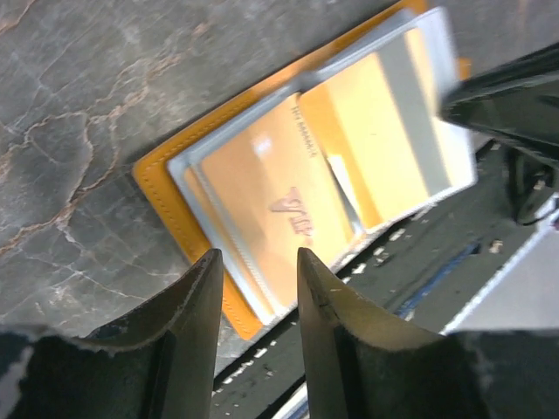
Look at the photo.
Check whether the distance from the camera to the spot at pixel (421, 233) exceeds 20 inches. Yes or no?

no

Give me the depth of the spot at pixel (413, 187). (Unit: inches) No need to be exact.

7 inches

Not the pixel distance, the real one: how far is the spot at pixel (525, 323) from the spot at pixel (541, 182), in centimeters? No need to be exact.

17 centimeters

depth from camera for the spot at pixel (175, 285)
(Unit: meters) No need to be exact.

0.11 meters

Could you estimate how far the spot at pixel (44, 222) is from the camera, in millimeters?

126 millimeters

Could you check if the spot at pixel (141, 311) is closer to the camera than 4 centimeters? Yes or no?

no

